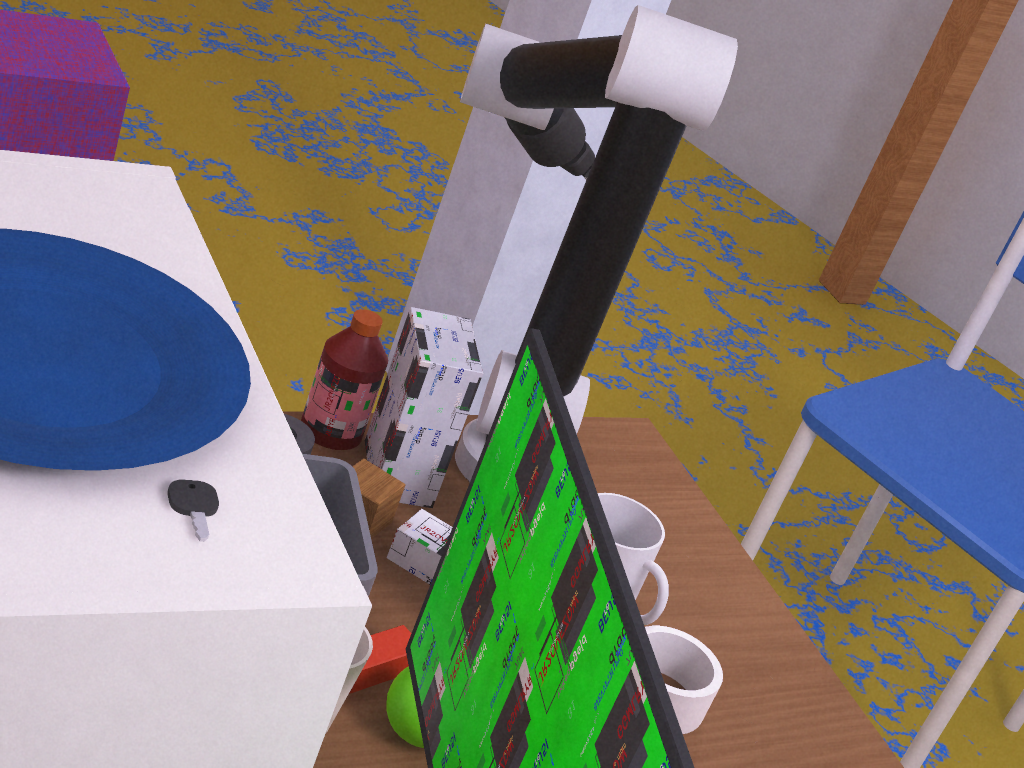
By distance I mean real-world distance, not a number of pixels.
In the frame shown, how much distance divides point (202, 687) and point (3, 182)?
1.304 ft

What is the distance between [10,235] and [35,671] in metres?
0.31

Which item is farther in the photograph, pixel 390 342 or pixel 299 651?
pixel 390 342

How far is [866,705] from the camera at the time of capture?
8.941 ft

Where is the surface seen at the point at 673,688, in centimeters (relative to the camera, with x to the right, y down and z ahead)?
(14.5, 27.4, 154.9)

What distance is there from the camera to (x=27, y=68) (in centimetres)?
253.5

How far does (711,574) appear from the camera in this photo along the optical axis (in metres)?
1.80

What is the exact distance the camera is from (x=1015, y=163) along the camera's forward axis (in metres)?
3.86

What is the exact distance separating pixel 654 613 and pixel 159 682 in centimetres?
86.2

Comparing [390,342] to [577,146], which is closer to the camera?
[577,146]

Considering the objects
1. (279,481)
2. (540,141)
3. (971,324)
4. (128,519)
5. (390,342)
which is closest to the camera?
(128,519)

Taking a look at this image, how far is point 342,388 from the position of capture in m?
1.73

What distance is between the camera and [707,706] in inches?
61.98

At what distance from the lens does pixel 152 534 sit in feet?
2.77

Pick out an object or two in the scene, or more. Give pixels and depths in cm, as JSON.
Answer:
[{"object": "bottle", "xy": [346, 383], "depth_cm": 172.8}]

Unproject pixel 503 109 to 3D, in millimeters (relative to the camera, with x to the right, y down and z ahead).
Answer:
(-9, -292, 1834)

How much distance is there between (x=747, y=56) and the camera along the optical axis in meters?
4.31

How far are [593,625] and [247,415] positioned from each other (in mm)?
239
